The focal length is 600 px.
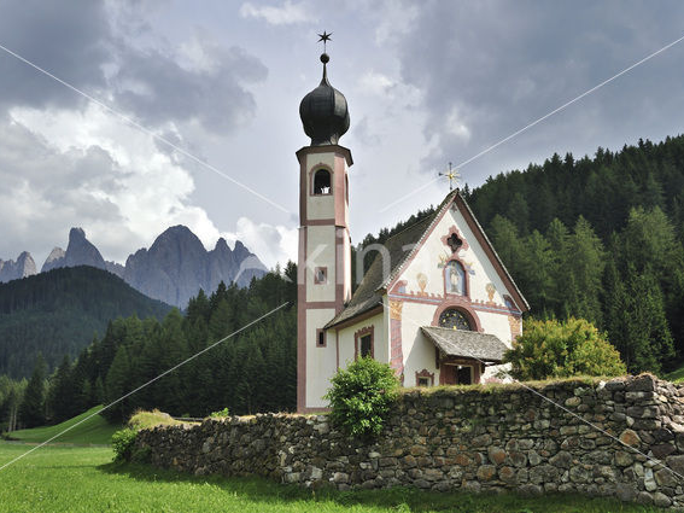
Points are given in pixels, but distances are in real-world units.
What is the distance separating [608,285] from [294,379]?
3940cm

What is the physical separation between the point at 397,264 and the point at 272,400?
45.8 meters

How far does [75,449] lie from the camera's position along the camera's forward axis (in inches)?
1568

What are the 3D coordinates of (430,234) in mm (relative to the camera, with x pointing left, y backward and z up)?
(-4040, -27446, 995)

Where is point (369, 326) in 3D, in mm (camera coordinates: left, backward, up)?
(-1253, -27019, -3167)

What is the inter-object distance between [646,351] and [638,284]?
1279 cm

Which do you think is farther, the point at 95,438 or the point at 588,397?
the point at 95,438

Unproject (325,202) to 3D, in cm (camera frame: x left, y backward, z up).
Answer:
(92, -3252, 296)

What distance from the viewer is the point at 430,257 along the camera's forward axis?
2699 cm

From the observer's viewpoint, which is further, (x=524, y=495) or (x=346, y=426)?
(x=346, y=426)

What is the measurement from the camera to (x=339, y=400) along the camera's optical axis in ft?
48.0

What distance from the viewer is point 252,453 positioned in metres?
15.8

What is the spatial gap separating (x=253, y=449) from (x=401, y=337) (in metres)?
10.5

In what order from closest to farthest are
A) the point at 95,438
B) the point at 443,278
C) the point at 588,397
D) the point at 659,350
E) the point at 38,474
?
the point at 588,397, the point at 38,474, the point at 443,278, the point at 659,350, the point at 95,438

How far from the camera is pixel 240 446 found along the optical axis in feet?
53.1

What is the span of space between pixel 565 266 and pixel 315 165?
55609mm

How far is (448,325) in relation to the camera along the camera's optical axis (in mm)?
26705

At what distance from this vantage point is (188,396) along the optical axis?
7718cm

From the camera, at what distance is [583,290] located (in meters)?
75.2

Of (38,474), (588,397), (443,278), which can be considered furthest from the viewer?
(443,278)

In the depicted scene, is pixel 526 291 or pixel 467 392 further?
pixel 526 291

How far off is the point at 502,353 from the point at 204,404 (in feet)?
189

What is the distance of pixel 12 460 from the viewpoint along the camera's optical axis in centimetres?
2614
